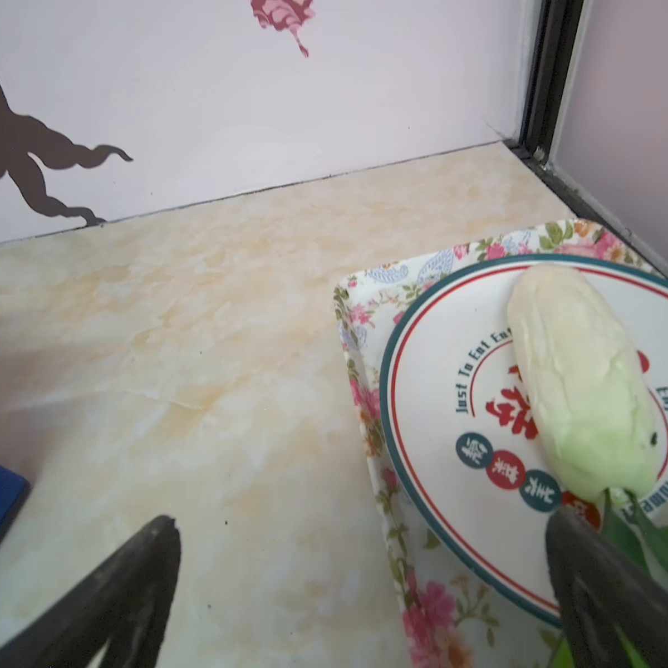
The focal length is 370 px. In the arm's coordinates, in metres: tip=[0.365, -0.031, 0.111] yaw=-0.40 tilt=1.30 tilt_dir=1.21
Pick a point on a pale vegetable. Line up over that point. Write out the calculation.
Pale vegetable: pixel (583, 393)
Going straight down, the gripper lands at: (396, 631)
Gap right in the picture ≈ 0.094 m
Gap up in the picture ≈ 0.072 m
Picture right, in the arm's axes = (cos(yaw), sin(yaw)) = (cos(-0.40), sin(-0.40)) = (0.921, -0.389)
Picture up, in the arm's axes = (-sin(yaw), cos(yaw)) = (0.389, 0.921)
Move = gap right · picture right + gap up · picture up = 0.094 · (0.921, -0.389) + 0.072 · (0.389, 0.921) = (0.115, 0.030) m
Target = tip + move = (0.365, -0.031) + (0.115, 0.030) = (0.480, -0.001) m
Distance to move = √(0.115² + 0.030²) = 0.119 m
Lined up before moving (within 0.02 m)? 0.119 ≥ 0.02, so no
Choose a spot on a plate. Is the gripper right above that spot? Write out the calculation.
Plate: pixel (420, 329)
Going straight down, the gripper lands at: (396, 631)
Gap right in the picture ≈ 0.026 m
Gap up in the picture ≈ 0.141 m
Picture right, in the arm's axes = (cos(yaw), sin(yaw)) = (cos(-0.40), sin(-0.40)) = (0.921, -0.389)
Picture up, in the arm's axes = (-sin(yaw), cos(yaw)) = (0.389, 0.921)
Move = gap right · picture right + gap up · picture up = 0.026 · (0.921, -0.389) + 0.141 · (0.389, 0.921) = (0.079, 0.120) m
Target = tip + move = (0.365, -0.031) + (0.079, 0.120) = (0.444, 0.089) m
Distance to move = √(0.079² + 0.120²) = 0.144 m
Lined up (within 0.02 m)? 0.144 ≥ 0.02, so no
